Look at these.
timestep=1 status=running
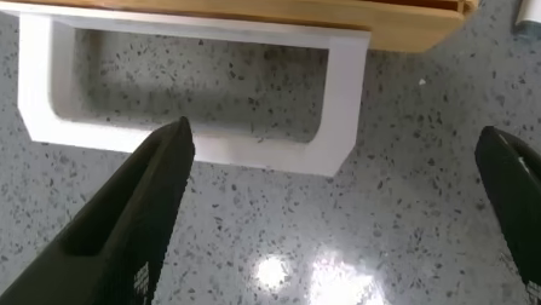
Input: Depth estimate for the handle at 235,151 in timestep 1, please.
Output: 0.162 meters
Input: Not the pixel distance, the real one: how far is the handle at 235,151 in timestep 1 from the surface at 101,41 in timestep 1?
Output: 0.108 meters
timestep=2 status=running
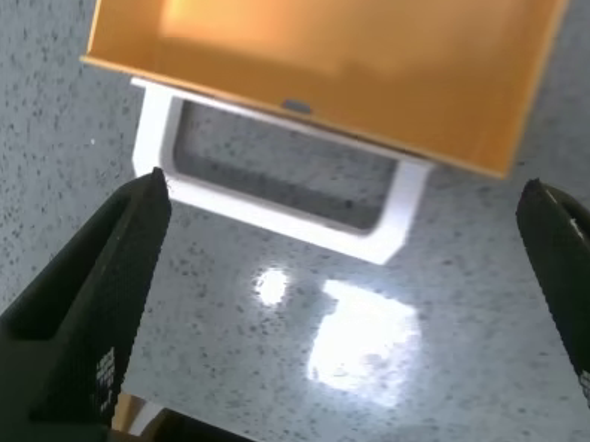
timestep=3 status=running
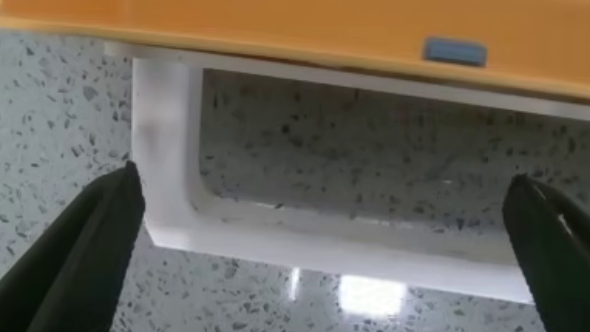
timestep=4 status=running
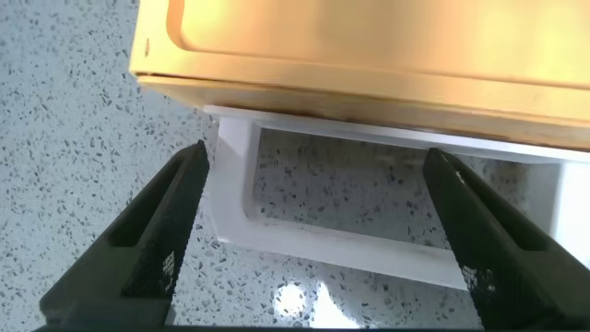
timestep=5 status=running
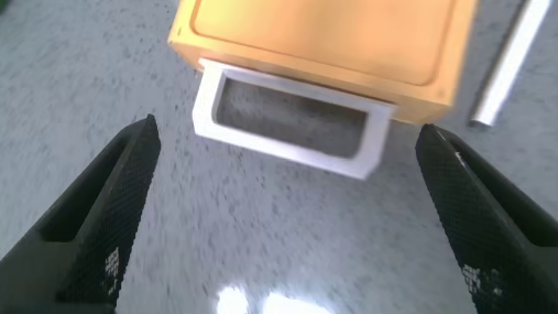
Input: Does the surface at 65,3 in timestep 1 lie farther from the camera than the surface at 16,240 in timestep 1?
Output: No
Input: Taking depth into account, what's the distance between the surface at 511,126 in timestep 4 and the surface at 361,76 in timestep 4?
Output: 0.047 meters
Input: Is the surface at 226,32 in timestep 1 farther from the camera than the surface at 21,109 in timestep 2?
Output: No
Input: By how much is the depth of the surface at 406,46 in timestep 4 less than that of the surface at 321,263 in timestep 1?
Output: 0.114 meters
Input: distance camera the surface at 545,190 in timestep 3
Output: 0.110 meters
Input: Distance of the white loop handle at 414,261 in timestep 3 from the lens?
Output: 0.134 meters
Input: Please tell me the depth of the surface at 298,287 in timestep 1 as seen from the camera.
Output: 0.205 meters
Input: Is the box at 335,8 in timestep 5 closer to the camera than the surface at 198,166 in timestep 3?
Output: No
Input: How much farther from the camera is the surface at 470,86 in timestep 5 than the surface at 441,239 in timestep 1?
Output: 0.112 meters
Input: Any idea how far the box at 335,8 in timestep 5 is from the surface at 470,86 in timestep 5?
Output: 0.141 meters
